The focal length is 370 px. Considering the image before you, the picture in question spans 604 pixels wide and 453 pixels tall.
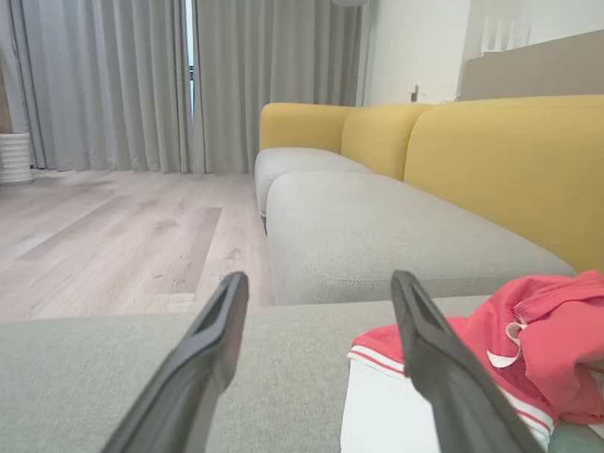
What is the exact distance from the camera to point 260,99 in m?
3.448

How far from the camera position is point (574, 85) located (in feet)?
3.773

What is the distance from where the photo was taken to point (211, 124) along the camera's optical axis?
3452mm

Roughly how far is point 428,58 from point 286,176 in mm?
1249

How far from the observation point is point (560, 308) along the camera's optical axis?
0.277 metres

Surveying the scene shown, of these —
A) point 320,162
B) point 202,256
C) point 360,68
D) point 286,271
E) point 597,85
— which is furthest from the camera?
point 360,68

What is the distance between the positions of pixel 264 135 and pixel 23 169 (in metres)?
1.724

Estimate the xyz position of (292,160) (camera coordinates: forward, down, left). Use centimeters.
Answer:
(195.7, -33.9, 4.8)

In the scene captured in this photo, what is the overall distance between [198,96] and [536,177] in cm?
307.9

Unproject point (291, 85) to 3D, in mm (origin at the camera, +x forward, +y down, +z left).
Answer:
(3451, -1282, 91)

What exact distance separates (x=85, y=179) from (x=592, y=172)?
322.3 centimetres

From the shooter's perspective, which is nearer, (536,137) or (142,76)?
(536,137)

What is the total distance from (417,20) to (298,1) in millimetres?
1433

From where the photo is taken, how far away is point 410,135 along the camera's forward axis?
5.446 ft

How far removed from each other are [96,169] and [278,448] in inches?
146.19

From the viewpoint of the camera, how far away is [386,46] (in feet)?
9.125

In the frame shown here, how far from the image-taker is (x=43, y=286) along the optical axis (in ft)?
4.008

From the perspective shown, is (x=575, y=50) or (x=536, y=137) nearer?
(x=536, y=137)

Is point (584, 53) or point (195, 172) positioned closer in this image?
point (584, 53)

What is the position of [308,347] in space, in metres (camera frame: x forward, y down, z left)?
(0.331, 0.112, -0.006)

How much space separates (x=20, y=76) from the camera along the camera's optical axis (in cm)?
310.8

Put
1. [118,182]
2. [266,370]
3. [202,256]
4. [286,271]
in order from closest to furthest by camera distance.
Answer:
[266,370] → [286,271] → [202,256] → [118,182]

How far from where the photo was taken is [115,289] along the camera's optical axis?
3.972ft
